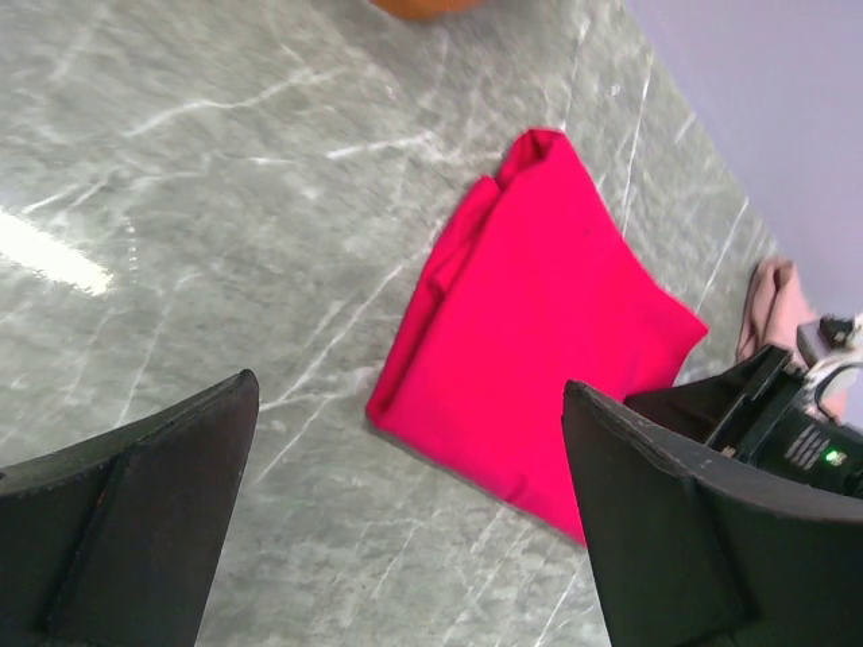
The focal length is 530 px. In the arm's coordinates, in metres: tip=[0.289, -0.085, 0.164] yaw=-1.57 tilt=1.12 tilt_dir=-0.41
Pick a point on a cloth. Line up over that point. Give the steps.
Cloth: pixel (534, 297)
Where the gripper would land: (229, 381)
Gap right in the image ≈ 0.203 m
Gap up in the image ≈ 0.060 m
Image right, in the arm's axes = (cos(yaw), sin(yaw)) = (cos(-1.57), sin(-1.57)) = (0.001, -1.000)
Image up, in the arm's axes = (-sin(yaw), cos(yaw)) = (1.000, 0.001)
Move = gap right × image right + gap up × image up = 0.203 × (0.001, -1.000) + 0.060 × (1.000, 0.001) = (0.060, -0.203) m
Goal = tip + move = (0.289, -0.085) + (0.060, -0.203) = (0.349, -0.288) m
Distance to move = √(0.060² + (-0.203)²) = 0.212 m
Lined up before moving (within 0.02 m)? 0.212 ≥ 0.02, so no
